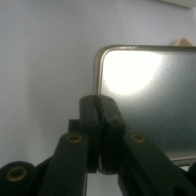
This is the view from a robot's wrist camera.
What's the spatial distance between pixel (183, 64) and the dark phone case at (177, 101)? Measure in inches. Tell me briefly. The dark phone case at (177, 101) lies at a distance from pixel (183, 64) of about 1 inch.
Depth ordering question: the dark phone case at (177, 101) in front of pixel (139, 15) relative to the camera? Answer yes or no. Yes.
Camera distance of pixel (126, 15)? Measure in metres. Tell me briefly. From where the picture was taken, pixel (126, 15) is about 0.26 metres away.
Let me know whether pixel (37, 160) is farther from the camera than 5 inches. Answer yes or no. Yes.
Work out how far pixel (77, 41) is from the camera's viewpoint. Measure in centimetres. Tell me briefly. Seen from the camera, pixel (77, 41) lies at a depth of 21 centimetres.
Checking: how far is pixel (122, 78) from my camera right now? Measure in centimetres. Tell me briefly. From the lens, pixel (122, 78) is about 10 centimetres away.
